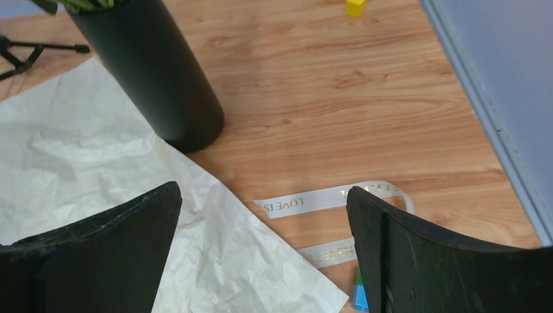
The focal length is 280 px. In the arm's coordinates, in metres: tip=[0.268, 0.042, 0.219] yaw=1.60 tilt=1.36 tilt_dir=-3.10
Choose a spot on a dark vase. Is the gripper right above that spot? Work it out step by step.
Dark vase: at (131, 32)
Where the gripper would land: (284, 249)
Gap right in the picture ~ -0.117 m
Gap up in the picture ~ 0.148 m
Picture right, in the arm's axes = (cos(yaw), sin(yaw)) = (cos(1.60), sin(1.60)) = (-0.029, 1.000)
Picture up, in the arm's axes = (-sin(yaw), cos(yaw)) = (-1.000, -0.029)
Move = gap right * picture right + gap up * picture up = -0.117 * (-0.029, 1.000) + 0.148 * (-1.000, -0.029) = (-0.145, -0.121) m
Goal = tip + move = (0.268, 0.042) + (-0.145, -0.121) = (0.123, -0.079) m
Length of the move = sqrt((-0.145)**2 + (-0.121)**2) = 0.189 m
Lined up (within 0.02 m)? 0.189 >= 0.02, so no
